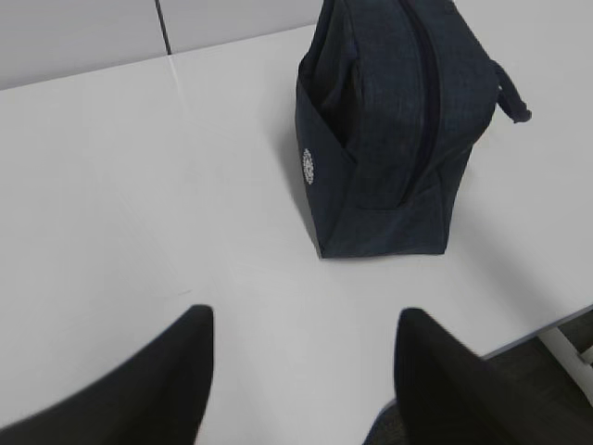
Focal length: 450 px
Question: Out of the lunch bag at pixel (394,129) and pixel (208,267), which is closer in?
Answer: lunch bag at pixel (394,129)

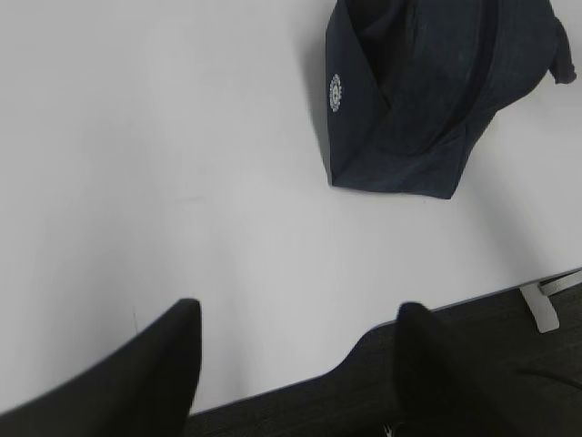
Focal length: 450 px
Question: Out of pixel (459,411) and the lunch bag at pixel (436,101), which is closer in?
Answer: pixel (459,411)

